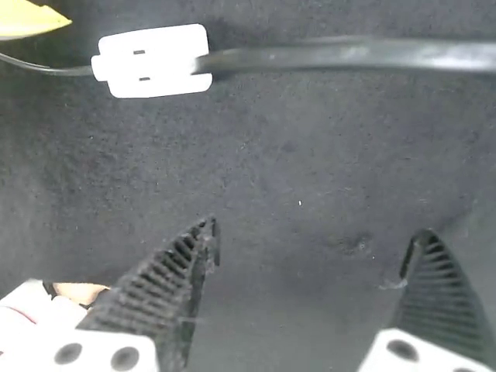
How much does the white connector at [143, 63] measure along its longest side?
A: 7.1 centimetres
B: 5.0 centimetres
C: 3.5 centimetres
D: 2.4 centimetres

B

Tell me the distance from the camera to the white connector at [143, 63].
A: 16.9 centimetres
B: 28.2 centimetres
C: 10.2 centimetres

A

